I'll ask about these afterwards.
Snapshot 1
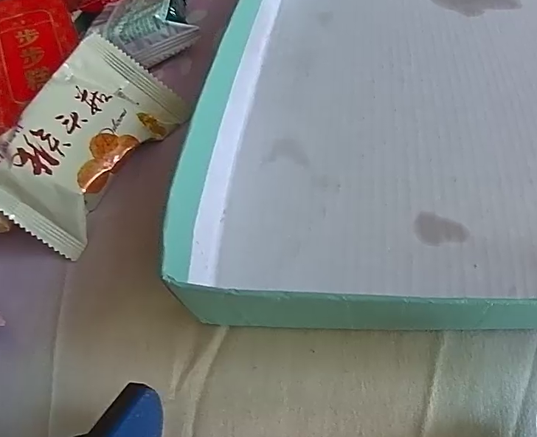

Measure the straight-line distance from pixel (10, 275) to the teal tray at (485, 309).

Roughly 0.183m.

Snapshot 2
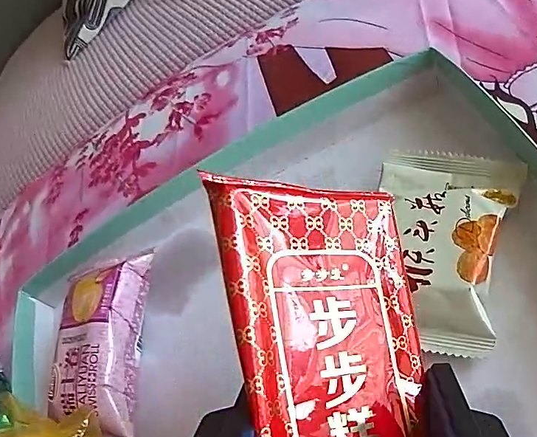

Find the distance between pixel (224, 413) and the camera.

Maybe 0.092m.

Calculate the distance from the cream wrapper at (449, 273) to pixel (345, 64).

I'd say 0.170m.

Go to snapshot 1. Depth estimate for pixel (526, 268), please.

Somewhere near 0.128m.

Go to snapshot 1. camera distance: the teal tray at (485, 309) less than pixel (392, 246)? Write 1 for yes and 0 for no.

1

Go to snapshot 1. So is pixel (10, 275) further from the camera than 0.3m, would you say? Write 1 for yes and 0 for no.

0

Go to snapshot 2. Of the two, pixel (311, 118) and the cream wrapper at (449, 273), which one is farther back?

It's pixel (311, 118).

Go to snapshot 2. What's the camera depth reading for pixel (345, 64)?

Estimated at 0.275m.

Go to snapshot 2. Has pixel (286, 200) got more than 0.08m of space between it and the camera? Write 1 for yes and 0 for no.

1

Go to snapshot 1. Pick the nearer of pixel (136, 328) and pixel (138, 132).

Pixel (136, 328), it seems.

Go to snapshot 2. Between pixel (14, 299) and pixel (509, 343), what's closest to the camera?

Pixel (509, 343) is nearer.

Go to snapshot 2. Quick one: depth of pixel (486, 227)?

0.158m, roughly.

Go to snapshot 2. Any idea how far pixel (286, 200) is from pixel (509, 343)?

That's roughly 0.104m.

